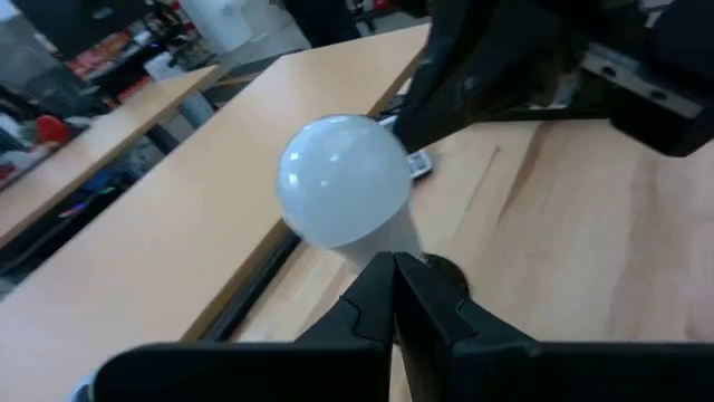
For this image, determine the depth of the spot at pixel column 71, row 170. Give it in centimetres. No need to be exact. The camera is 149 cm from the spot at pixel column 71, row 170.
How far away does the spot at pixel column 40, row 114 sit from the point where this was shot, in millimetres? Approximately 2160 mm.
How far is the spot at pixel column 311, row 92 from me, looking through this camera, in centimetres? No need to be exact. I'd estimate 107 cm.
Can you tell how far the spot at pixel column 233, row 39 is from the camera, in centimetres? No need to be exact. Its depth is about 508 cm.
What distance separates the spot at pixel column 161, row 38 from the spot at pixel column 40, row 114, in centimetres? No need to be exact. About 87 cm.
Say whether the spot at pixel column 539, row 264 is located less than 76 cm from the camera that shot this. yes
